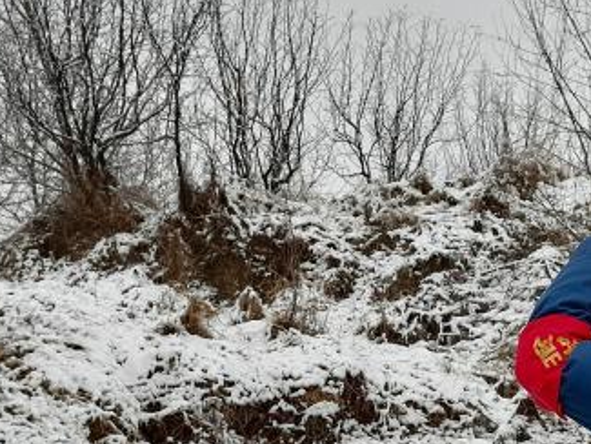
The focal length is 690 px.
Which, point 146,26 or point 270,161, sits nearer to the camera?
point 146,26

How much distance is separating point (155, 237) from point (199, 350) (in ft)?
10.9

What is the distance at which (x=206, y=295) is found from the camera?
899 centimetres

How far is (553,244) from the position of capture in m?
9.65

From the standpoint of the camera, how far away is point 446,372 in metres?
6.68

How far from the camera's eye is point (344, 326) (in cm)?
820

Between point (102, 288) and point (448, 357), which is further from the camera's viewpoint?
point (102, 288)

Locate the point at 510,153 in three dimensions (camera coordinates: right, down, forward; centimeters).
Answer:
(349, -108, 1119)

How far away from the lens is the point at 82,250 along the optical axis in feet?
32.8

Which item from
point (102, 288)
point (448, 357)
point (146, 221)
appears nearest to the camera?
point (448, 357)

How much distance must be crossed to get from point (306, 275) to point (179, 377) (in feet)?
11.7

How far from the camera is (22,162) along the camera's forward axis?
52.2 feet

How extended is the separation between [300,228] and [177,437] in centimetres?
489

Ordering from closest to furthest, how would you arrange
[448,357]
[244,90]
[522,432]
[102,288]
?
[522,432]
[448,357]
[102,288]
[244,90]

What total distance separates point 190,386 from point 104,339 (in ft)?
3.45

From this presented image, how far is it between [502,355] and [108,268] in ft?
17.2

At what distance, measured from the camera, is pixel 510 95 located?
14620mm

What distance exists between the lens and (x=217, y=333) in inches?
286

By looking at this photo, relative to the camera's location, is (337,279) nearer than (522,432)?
No

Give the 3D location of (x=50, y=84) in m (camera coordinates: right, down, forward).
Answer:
(-3.38, -1.84, 10.25)

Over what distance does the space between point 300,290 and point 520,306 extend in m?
2.76

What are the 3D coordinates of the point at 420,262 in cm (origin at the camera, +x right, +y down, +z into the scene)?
(177, 58, 956)

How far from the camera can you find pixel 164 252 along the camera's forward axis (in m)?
9.40
